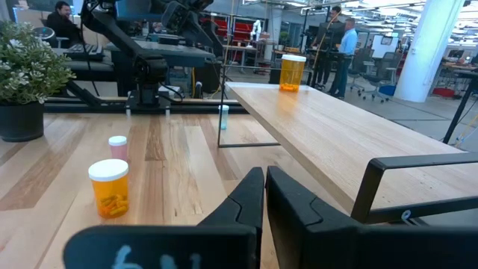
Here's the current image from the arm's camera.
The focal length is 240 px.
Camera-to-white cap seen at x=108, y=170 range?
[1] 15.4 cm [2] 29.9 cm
2
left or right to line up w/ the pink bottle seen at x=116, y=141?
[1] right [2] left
2
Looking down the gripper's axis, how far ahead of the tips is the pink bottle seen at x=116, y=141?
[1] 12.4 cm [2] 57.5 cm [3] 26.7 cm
3
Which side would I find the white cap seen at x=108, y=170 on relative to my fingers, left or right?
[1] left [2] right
1
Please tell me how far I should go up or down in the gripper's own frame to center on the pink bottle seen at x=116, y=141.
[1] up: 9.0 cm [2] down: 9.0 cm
2
